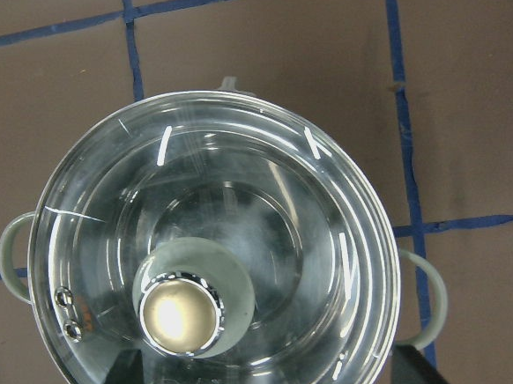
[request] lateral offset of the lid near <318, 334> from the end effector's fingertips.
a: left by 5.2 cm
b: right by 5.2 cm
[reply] b: right by 5.2 cm
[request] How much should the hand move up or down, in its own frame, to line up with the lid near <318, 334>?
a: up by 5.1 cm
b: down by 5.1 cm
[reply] b: down by 5.1 cm
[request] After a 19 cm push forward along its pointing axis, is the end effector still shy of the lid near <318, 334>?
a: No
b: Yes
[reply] a: No
